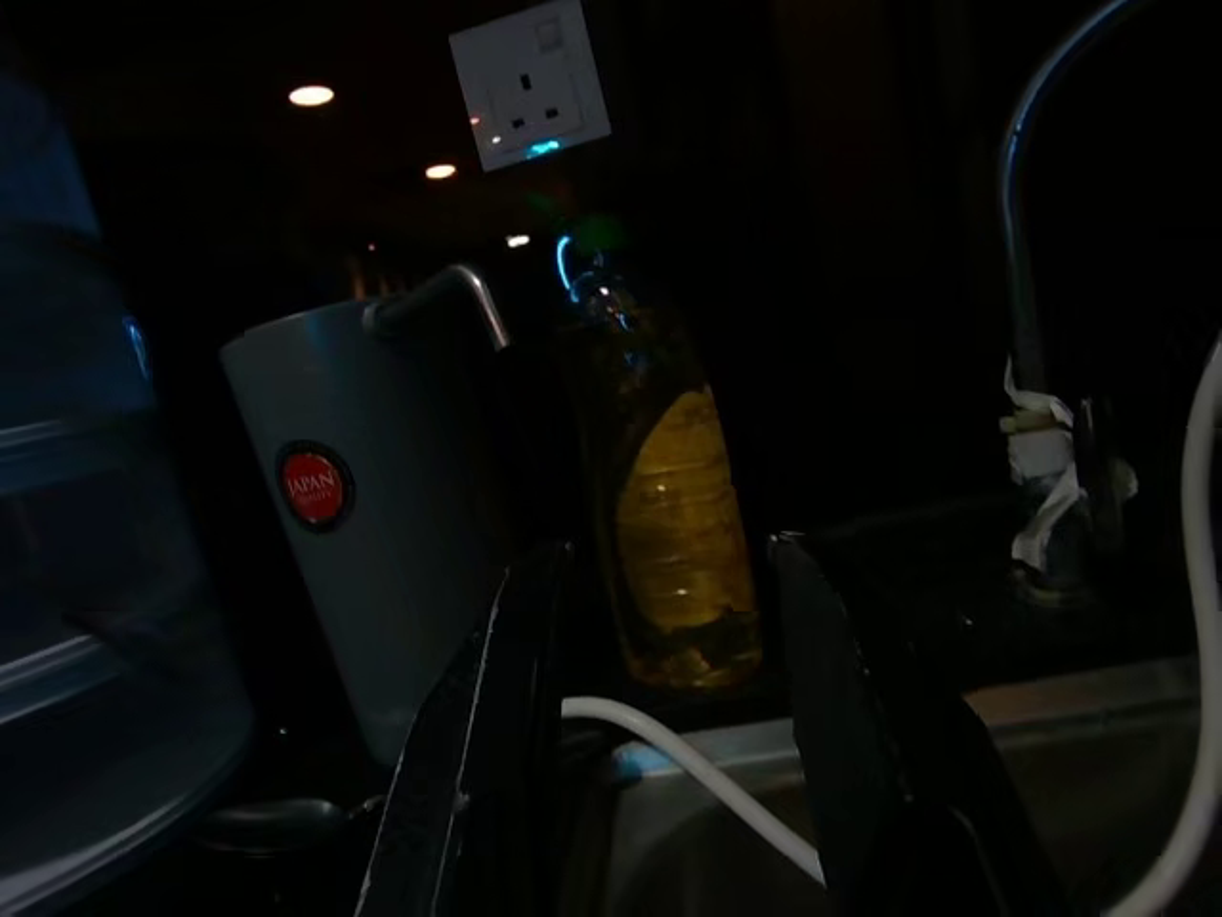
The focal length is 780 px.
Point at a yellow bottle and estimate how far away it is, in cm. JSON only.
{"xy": [669, 526], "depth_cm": 43.2}
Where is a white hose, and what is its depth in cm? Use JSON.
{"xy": [680, 749], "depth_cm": 38.2}
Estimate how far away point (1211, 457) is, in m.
0.343
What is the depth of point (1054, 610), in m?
0.413
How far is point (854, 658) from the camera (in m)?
0.078
